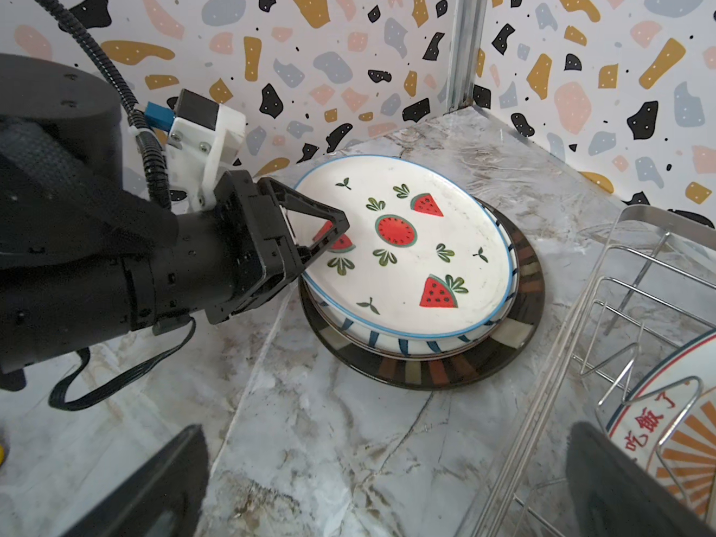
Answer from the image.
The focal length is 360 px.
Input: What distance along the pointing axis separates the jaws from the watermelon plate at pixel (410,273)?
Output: Close to 8.1 inches.
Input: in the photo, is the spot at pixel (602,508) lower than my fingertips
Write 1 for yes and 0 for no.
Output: 1.
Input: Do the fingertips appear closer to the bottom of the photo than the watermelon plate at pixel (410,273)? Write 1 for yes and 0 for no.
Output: 1.
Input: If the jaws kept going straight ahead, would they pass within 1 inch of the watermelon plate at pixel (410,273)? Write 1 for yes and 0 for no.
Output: 0
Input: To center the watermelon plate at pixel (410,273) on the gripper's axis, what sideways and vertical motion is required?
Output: Move 0.9 inches to the right and 3.2 inches down.
